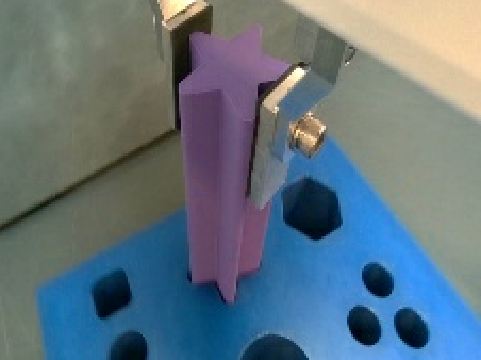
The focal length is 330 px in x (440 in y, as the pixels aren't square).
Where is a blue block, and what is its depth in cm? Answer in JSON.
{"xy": [379, 356], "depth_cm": 18.0}
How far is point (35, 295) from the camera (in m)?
0.265
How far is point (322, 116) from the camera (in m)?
0.348
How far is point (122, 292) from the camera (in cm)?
22.6
